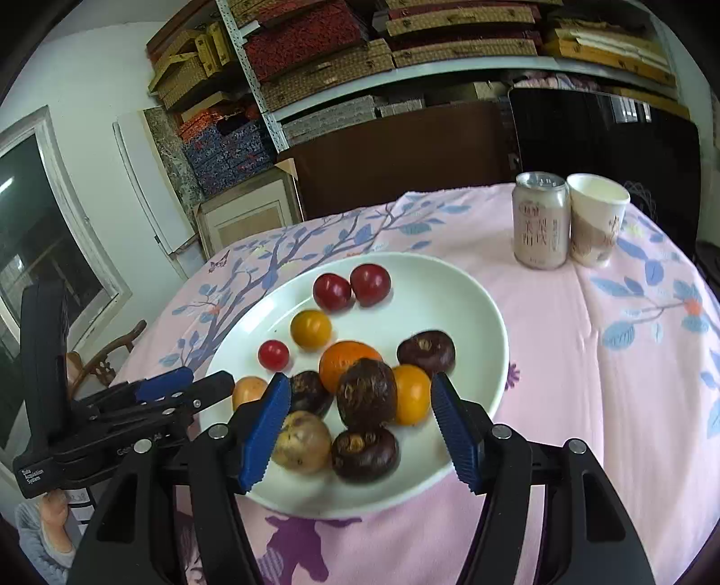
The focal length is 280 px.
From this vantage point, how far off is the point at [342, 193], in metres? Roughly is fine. approximately 1.05 metres
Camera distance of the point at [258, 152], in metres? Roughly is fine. approximately 1.10 metres
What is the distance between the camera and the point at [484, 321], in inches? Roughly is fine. approximately 8 inches
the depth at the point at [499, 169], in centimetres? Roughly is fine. approximately 83 centimetres
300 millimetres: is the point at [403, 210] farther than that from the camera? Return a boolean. true
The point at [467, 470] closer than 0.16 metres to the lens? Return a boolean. true
